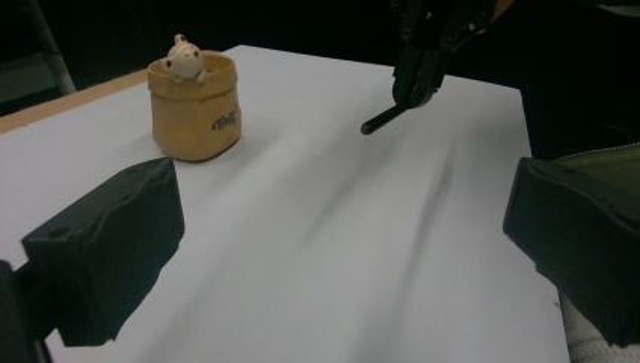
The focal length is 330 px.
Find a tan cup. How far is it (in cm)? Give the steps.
Position in the image: (193, 108)
Endpoints: (153, 111), (237, 101)
Apparent span = √((237 - 153)² + (111 - 101)²) = 85 px
True span ≈ 7.3 cm
Depth = focal length · true span / apparent span = 330 · 7.3 / 85 = 28.3 cm
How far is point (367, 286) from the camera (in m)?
0.199
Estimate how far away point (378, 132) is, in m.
0.368
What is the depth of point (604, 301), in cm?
6.5
